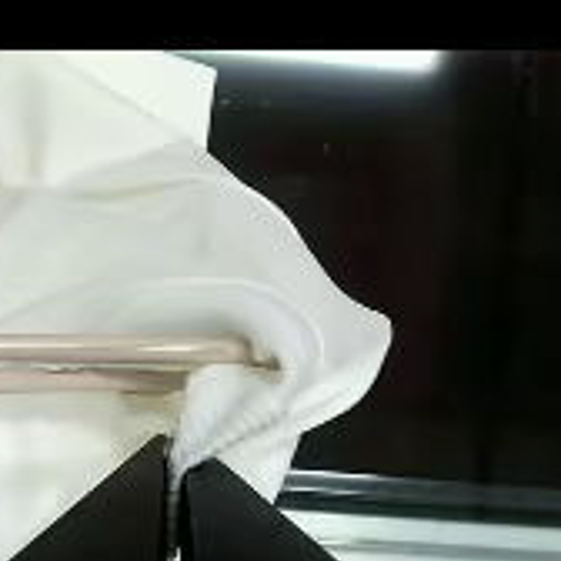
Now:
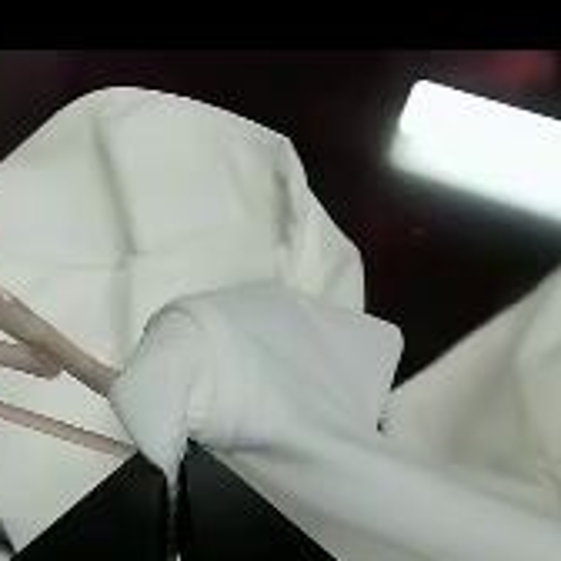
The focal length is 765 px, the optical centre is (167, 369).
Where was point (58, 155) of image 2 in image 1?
out of view
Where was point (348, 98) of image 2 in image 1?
out of view
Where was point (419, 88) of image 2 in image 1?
out of view
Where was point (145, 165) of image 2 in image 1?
out of view
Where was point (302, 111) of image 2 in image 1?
out of view
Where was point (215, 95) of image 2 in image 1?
out of view
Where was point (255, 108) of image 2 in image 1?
out of view
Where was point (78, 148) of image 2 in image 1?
out of view
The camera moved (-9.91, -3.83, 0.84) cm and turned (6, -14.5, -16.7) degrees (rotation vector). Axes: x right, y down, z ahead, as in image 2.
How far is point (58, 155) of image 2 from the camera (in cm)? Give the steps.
Same point in image 1: out of view, so can't triangulate
Depth by eye ≈ 52.5 cm
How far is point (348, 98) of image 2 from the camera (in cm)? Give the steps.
Same point in image 1: out of view, so can't triangulate
Depth by eye ≈ 48.8 cm
